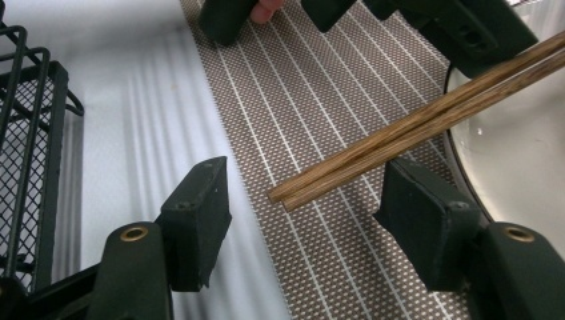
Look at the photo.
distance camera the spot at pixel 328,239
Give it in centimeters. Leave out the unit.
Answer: 11.6
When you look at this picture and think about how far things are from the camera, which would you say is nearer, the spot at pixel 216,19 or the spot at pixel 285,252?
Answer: spot at pixel 285,252
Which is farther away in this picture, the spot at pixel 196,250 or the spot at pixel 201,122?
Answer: spot at pixel 201,122
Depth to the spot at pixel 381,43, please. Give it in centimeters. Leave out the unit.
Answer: 17.5
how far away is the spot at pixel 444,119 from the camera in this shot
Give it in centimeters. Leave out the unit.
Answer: 8.9
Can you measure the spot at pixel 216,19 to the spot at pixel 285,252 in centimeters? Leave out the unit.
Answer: 12.6
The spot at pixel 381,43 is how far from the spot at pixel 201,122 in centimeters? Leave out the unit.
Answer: 11.7
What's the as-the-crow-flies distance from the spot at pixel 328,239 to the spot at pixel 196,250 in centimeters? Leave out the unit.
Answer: 6.2
